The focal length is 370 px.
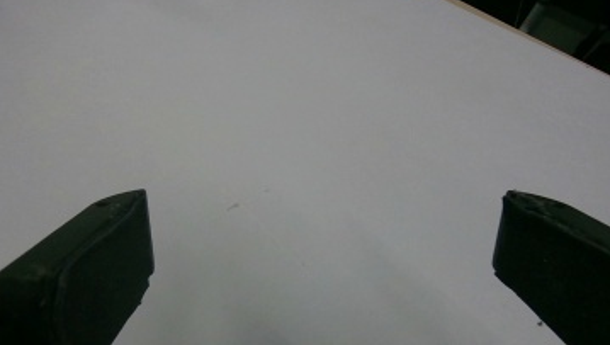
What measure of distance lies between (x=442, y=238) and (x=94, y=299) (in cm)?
16.0

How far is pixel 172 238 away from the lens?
0.151m

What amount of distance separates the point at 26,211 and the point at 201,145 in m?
0.081

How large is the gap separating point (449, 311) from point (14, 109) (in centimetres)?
22.7

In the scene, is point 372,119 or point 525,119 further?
point 525,119

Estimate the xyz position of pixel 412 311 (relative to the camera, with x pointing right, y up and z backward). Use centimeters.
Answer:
(4.4, -5.8, -15.3)

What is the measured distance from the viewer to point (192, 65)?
0.777ft

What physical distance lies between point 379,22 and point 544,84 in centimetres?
15.2

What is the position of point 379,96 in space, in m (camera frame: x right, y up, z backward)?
(0.051, 0.053, -0.259)

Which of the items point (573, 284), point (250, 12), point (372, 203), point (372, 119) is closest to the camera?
point (573, 284)

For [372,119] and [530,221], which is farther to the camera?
[372,119]

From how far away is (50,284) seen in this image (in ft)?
0.177

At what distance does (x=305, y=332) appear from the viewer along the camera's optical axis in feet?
0.449

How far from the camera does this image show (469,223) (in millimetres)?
195

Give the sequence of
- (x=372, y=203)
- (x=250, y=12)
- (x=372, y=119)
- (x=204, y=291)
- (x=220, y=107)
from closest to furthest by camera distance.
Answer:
(x=204, y=291) → (x=372, y=203) → (x=220, y=107) → (x=372, y=119) → (x=250, y=12)

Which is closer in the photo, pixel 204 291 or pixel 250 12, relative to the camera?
pixel 204 291

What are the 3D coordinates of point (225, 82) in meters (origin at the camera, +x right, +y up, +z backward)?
(-0.050, 0.057, -0.232)

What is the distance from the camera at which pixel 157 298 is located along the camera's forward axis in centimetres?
13.3

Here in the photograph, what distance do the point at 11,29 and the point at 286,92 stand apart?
0.174 metres

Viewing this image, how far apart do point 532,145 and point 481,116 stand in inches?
1.51

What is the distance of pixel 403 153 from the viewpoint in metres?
0.222

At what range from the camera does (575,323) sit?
72mm

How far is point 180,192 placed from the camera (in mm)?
167
